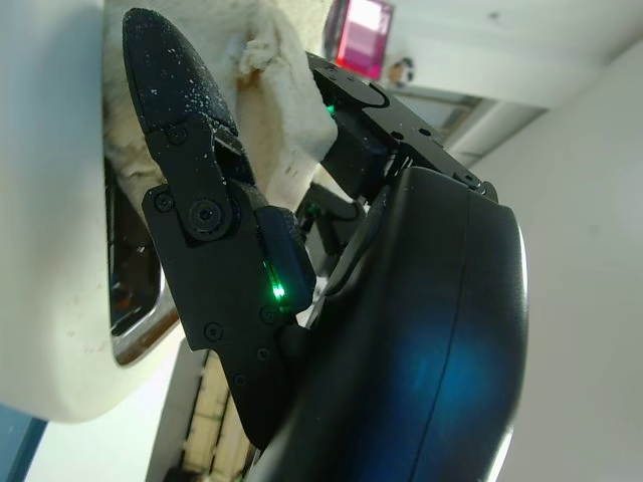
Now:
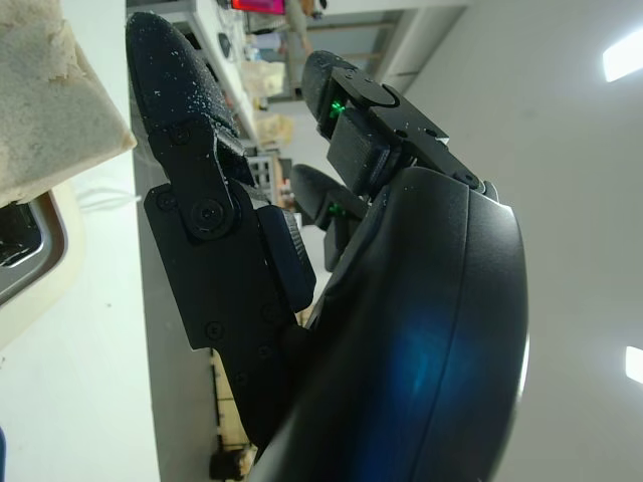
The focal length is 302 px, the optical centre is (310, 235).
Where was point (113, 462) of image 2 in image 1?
[116, 457]
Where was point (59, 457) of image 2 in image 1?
[81, 440]
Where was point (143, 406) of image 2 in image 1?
[155, 408]
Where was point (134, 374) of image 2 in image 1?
[159, 373]
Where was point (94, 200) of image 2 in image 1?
hidden
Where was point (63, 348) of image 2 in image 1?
hidden
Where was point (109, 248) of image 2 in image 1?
hidden
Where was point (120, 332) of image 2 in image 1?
hidden
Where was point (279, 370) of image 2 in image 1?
on the gripper
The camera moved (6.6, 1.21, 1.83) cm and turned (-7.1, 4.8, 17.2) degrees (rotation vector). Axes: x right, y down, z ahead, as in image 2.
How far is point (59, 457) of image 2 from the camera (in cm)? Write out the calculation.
In image 1: (81, 440)
Lens distortion: too large to triangulate
Estimated depth ≈ 31.8 cm
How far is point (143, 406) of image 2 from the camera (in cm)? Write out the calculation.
In image 1: (155, 408)
Lens distortion: small
Without the rotation = (155, 408) rotated by (7.1, -4.8, -17.2) degrees = (186, 407)
Parallax in x = 186 - 143 = 43 px
Pixels from centre = 186 - 310 = -124 px
Depth = (focal length × move right - pixels from centre × move ahead) / parallax = (302 × 6.6 - (-124) × 1.83) / 43 = (1993.2 - (-226.92)) / 43 = 2220.12 / 43 = 51.6 cm
